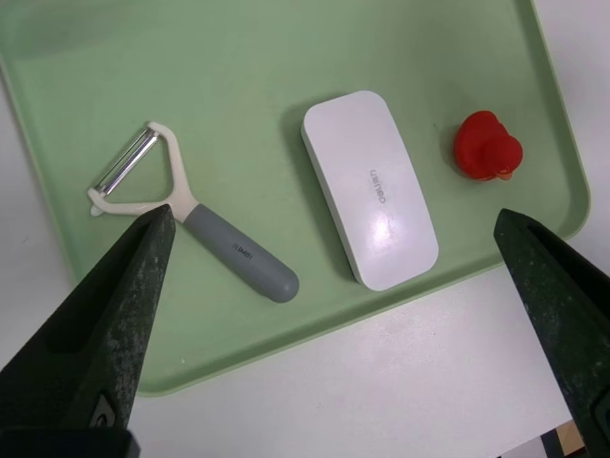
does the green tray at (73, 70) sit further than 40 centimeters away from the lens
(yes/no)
No.
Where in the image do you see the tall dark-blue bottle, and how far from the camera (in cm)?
I don't see any tall dark-blue bottle in this image.
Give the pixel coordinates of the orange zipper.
I'd need a view that shows the orange zipper, and this one doesn't.
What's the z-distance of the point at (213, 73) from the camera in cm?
Approximately 29 centimeters.
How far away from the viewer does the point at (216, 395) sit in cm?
Close to 28 centimeters.
